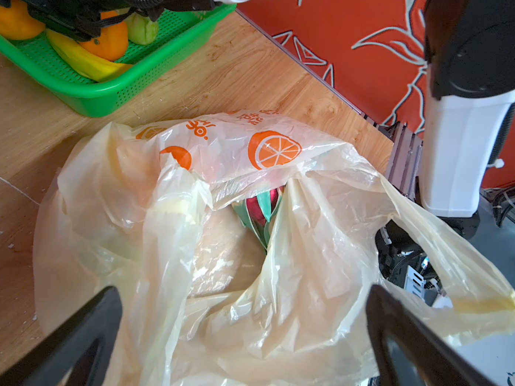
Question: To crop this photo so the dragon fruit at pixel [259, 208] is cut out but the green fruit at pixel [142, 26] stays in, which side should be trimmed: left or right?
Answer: right

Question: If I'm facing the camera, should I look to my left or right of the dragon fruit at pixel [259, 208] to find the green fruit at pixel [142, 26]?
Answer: right

